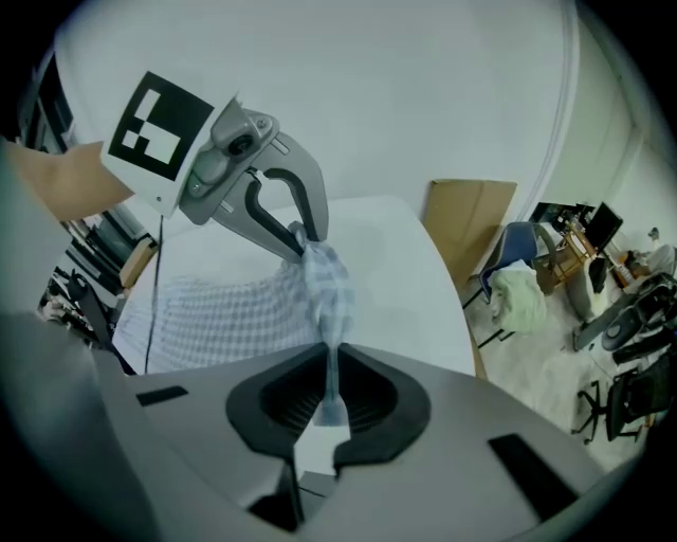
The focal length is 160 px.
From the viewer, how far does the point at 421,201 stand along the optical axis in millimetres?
646

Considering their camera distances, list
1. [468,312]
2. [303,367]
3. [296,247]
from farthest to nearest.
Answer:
[468,312] → [296,247] → [303,367]

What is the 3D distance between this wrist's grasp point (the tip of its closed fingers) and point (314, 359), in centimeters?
1.9

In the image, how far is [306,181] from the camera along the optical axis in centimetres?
12.5

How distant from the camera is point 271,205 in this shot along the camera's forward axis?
57.7 cm

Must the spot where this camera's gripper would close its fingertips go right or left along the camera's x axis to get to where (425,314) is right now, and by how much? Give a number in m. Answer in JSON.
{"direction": "right", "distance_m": 0.143}

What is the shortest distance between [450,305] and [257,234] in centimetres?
27.8

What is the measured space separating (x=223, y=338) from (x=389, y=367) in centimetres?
30.2

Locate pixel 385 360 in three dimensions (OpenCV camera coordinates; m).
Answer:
(0.027, 0.050, 0.076)

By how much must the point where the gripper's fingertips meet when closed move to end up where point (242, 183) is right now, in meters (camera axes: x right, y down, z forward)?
(-0.066, -0.119, 0.001)

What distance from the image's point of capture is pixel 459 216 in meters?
0.691

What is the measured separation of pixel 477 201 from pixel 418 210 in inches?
13.77

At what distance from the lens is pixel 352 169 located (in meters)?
0.534

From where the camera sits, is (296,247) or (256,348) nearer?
(296,247)

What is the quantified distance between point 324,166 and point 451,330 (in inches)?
23.26

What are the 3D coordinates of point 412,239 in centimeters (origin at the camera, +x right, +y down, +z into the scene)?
(16.2, -5.7, 31.8)

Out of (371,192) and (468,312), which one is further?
(468,312)

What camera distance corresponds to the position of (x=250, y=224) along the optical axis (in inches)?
4.96

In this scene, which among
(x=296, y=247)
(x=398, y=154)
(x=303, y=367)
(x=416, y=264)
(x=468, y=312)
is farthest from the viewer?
(x=468, y=312)

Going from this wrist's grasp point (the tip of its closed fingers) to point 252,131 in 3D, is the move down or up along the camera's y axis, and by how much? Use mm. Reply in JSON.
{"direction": "up", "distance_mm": 144}

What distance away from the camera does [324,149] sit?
1.543ft

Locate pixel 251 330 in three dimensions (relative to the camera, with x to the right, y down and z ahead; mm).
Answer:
(-146, 111, 248)

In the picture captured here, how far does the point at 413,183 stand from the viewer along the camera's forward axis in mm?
585

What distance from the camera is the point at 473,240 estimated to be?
824 mm

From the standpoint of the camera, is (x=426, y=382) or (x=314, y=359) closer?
(x=426, y=382)

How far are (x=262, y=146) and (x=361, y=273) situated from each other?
238 millimetres

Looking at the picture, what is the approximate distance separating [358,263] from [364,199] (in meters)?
0.246
